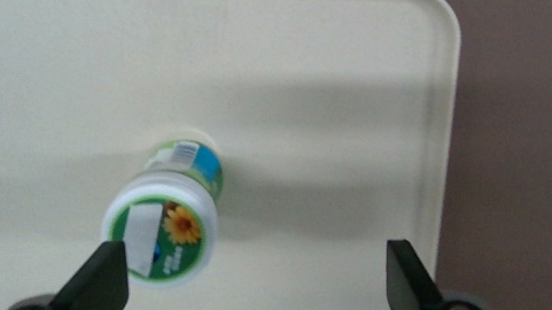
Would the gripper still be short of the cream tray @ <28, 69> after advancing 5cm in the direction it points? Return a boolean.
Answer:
true
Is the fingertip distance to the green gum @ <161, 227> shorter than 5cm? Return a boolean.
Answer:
false
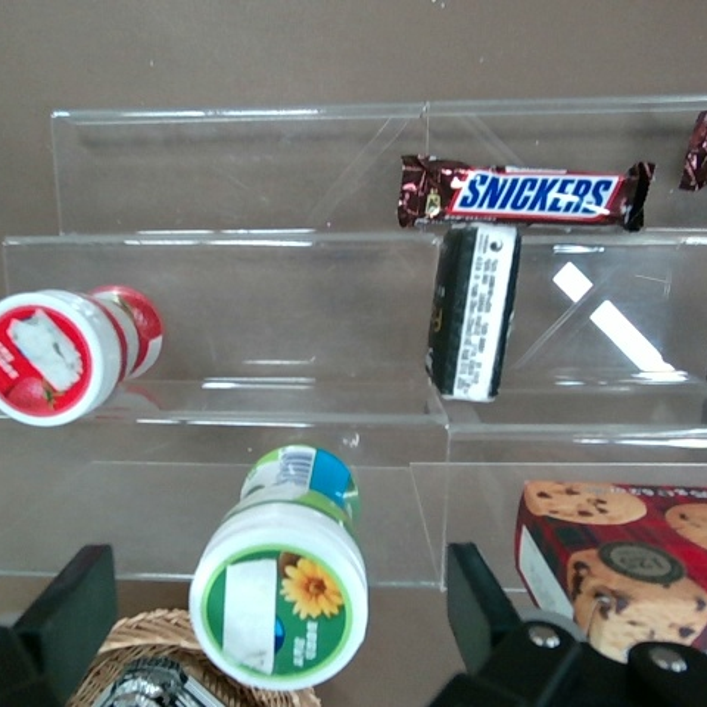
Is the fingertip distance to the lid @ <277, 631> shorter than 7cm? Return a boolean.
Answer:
true
